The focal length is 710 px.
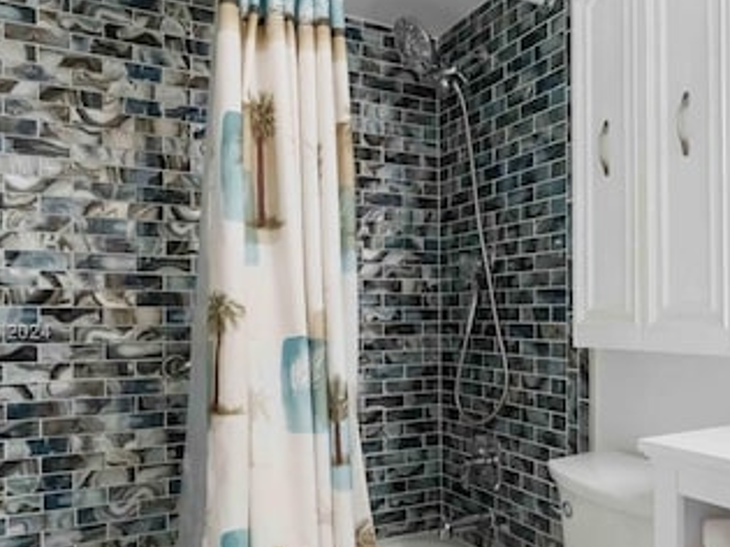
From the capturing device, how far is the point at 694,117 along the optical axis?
4.52ft

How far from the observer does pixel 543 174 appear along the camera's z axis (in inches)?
81.6

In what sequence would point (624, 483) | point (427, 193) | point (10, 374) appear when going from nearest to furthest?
point (624, 483) < point (10, 374) < point (427, 193)

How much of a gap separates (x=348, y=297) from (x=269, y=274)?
7.3 inches

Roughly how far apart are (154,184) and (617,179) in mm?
1449

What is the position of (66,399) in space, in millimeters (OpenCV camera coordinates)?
(-849, 380, 2250)

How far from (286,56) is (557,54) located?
82 cm

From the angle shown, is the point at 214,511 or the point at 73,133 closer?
the point at 214,511

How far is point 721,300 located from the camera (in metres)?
1.28

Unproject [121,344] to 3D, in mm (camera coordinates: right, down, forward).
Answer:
(-711, 224, 2309)

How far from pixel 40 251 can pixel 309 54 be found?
107cm

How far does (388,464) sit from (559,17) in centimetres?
158

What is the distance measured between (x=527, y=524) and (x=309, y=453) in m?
0.90

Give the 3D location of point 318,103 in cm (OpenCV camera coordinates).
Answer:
(-9, -38, 169)

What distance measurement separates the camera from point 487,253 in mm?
2339

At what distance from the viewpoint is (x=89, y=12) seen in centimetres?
236

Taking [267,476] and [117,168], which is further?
[117,168]

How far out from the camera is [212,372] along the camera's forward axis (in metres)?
1.56

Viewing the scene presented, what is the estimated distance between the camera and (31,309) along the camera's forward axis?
224 centimetres

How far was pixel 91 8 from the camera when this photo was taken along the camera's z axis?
7.76 ft

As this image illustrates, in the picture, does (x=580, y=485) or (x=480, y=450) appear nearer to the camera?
(x=580, y=485)

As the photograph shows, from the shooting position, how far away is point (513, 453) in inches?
85.5

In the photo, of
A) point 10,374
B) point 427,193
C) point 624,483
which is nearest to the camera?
point 624,483
